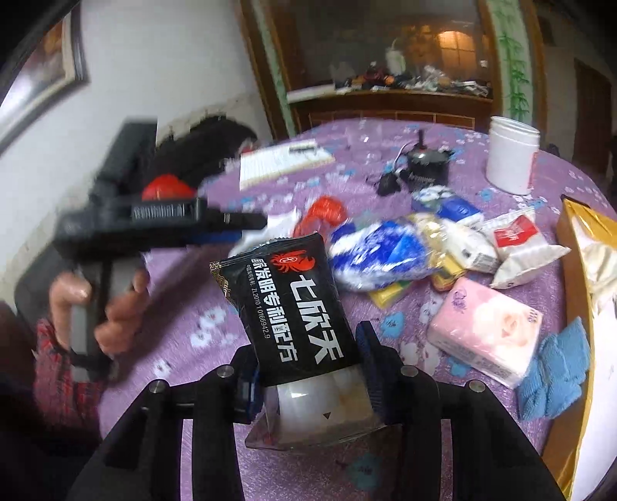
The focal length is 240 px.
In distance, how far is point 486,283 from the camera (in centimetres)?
16.5

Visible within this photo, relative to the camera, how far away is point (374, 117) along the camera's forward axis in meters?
1.048

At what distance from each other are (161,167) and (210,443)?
54.11 inches

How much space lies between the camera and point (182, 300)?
22.3 cm

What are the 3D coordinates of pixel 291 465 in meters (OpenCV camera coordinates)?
(-0.014, 0.116, 0.101)

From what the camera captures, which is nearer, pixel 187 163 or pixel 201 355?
pixel 201 355

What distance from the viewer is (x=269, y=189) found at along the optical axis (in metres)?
0.382

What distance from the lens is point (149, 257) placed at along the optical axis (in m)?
0.311

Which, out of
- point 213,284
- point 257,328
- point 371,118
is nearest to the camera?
point 257,328

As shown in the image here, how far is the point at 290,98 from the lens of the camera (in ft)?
3.959

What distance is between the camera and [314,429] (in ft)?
0.251

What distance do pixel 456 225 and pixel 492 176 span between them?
219 mm

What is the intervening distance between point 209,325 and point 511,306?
0.240m

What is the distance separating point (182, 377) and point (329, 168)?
1.248ft

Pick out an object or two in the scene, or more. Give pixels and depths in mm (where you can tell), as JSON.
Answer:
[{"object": "pink tissue pack", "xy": [486, 332], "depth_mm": 113}, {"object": "black snack packet", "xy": [293, 305], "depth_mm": 110}, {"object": "gold-edged box", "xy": [575, 251]}, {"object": "blue cloth", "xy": [552, 378]}]

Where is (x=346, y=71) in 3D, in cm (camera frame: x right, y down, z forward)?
(19.4, -120.4, 110.5)

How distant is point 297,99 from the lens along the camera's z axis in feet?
3.945

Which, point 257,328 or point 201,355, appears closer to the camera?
point 257,328
